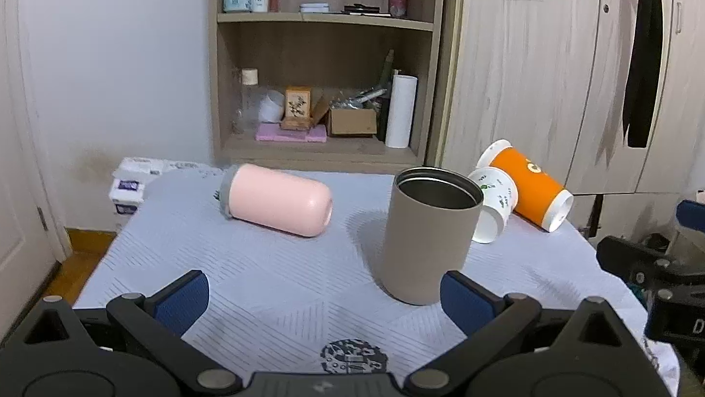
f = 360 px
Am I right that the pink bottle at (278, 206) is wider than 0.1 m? no
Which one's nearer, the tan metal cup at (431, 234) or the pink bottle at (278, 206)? tan metal cup
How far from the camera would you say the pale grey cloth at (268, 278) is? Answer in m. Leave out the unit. 0.327
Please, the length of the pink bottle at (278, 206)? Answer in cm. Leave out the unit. 12.3
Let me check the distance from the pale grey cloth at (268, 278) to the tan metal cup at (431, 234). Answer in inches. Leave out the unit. 6.1
